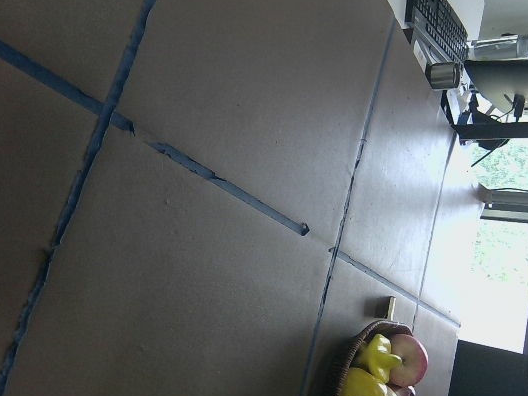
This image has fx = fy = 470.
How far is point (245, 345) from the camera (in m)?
0.51
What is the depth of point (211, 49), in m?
0.43
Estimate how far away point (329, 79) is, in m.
0.60
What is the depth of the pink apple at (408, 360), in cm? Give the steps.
Real size ≈ 7.9 cm
Opposite edges: (408, 385), (409, 335)
Size in the image = √((409 − 408)² + (385 − 335)²) = 50 px
Distance = focal length × real size / size in the image = 470 × 7.9 / 50 = 74.3 cm
